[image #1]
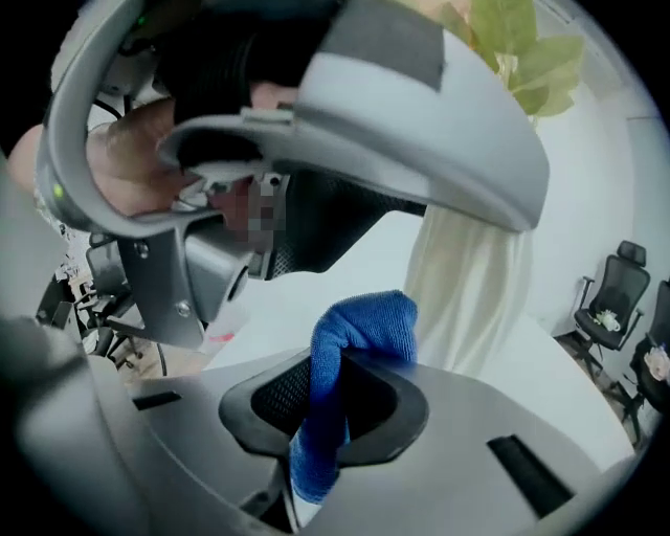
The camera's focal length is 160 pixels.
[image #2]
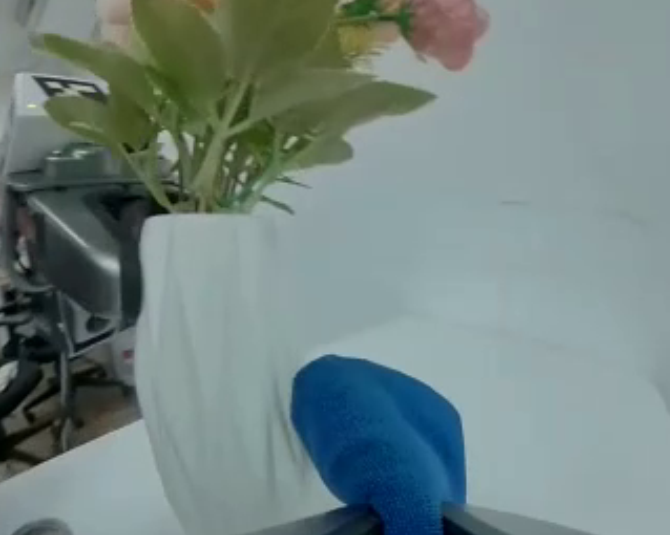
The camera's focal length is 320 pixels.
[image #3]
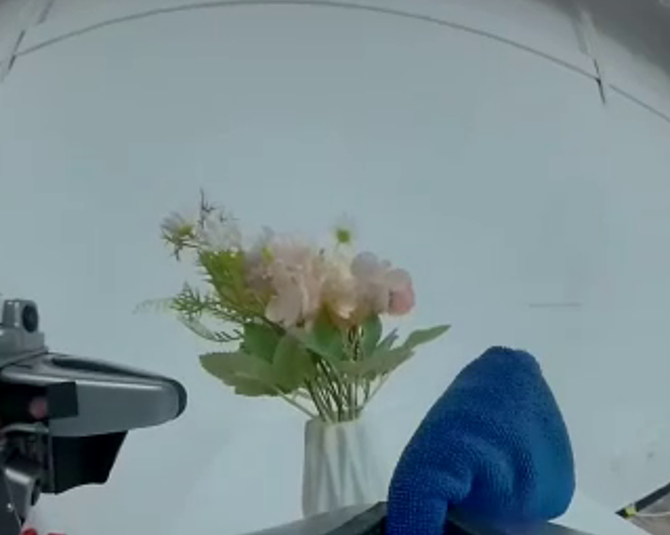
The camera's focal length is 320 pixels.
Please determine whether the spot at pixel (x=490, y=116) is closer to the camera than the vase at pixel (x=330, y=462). No.
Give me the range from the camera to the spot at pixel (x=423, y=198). 91.5 cm.
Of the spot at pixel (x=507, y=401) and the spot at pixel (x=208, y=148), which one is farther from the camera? The spot at pixel (x=208, y=148).
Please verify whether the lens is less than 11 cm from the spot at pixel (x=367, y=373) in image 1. Yes.
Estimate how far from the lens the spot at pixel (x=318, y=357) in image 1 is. 7.0 cm.
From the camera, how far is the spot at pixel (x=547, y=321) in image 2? 56.7 cm.
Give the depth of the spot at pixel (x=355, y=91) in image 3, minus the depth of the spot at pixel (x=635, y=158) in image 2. 51.1 cm.
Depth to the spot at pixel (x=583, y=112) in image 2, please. 50.0 cm.
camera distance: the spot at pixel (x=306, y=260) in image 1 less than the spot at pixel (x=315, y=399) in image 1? No.
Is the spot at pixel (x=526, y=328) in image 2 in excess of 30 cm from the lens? Yes.
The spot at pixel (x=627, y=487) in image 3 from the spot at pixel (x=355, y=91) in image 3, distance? 195.1 cm.
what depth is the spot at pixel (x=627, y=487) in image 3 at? 79.8 cm.
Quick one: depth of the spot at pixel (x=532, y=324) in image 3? 88.1 cm.
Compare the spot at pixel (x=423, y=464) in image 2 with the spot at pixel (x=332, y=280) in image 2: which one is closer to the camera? The spot at pixel (x=423, y=464) in image 2.
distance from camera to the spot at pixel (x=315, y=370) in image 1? 6.9 cm.
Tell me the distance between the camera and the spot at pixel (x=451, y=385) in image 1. 4.2 cm.
